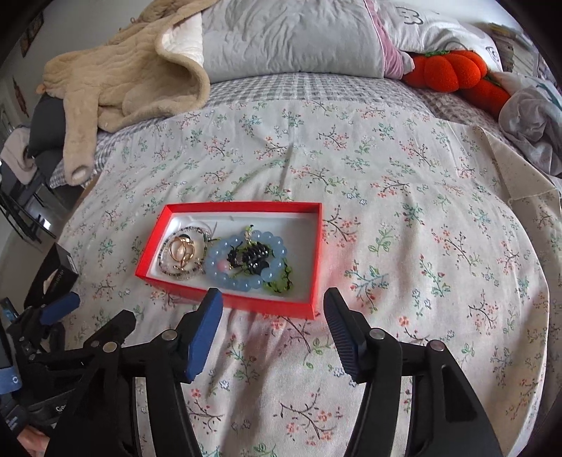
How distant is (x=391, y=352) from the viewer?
2.38 inches

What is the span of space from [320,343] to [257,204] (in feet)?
0.462

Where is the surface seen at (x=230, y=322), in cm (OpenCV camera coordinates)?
(-4.5, 8.6, 20.6)

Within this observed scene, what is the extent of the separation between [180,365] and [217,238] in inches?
6.42

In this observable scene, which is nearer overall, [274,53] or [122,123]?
[274,53]

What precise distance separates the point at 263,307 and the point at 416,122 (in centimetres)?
42.1

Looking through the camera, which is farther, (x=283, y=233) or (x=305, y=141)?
(x=305, y=141)

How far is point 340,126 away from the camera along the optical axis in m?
0.342

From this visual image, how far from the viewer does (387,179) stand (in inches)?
10.49

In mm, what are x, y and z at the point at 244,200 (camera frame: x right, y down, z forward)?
(-41, -49, 282)

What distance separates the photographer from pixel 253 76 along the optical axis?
0.565m

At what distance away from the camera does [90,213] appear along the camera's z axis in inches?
14.02

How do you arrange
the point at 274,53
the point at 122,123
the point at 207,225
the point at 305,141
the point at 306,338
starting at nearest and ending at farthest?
the point at 306,338 < the point at 207,225 < the point at 305,141 < the point at 274,53 < the point at 122,123

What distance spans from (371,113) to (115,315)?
530mm

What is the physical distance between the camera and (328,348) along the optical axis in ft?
0.546

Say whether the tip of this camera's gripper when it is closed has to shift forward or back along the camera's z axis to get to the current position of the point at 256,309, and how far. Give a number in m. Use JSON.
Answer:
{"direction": "forward", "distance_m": 0.061}

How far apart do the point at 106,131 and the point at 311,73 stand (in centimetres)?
85.1

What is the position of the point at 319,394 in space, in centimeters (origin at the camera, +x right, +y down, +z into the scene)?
(3.9, 13.4, 14.7)

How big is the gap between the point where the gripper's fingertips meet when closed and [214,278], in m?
0.083

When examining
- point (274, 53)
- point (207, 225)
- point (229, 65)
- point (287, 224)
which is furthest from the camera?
point (229, 65)

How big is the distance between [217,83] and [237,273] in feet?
2.345

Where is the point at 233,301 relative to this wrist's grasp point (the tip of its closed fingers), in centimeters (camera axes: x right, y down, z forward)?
(-3.6, 1.7, 4.5)

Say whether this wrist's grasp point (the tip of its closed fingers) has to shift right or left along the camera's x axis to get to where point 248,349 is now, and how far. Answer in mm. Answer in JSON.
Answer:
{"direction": "left", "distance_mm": 26}

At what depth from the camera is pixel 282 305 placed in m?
0.154

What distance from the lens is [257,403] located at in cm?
14.9

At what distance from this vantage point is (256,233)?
0.203 meters
